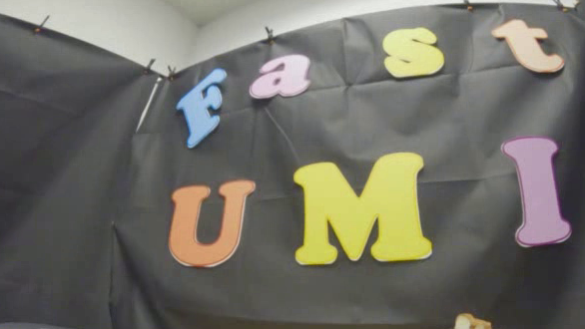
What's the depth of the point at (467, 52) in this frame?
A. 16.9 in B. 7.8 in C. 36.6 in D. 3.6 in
C. 36.6 in

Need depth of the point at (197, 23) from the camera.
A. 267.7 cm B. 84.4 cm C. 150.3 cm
A. 267.7 cm

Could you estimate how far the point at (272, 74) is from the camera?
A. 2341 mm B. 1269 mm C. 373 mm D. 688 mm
B. 1269 mm

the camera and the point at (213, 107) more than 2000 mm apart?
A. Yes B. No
B. No

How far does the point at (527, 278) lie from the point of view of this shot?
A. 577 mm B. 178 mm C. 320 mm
A. 577 mm

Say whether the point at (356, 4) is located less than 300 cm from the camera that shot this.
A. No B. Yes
B. Yes

